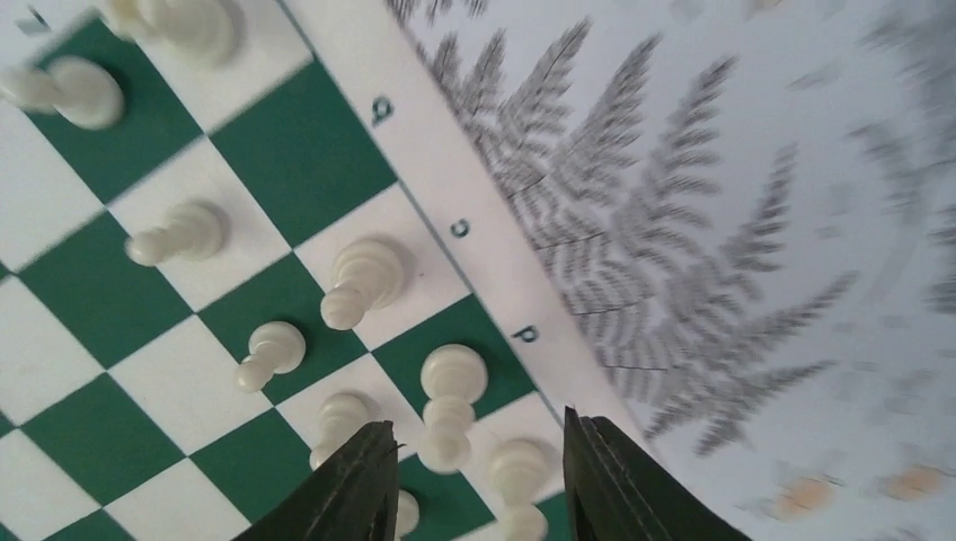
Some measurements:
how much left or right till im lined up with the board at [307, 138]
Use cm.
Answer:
4.9 cm to the left
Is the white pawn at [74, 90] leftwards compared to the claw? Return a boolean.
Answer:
True
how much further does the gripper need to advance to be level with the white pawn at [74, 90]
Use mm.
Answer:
About 49 mm
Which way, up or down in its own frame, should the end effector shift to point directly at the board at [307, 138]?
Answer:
Up
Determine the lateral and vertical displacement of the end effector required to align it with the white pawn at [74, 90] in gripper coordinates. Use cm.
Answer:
10.1 cm to the left / 6.2 cm up
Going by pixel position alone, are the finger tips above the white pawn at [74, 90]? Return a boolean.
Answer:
False
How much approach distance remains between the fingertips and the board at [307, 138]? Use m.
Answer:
About 0.057 m
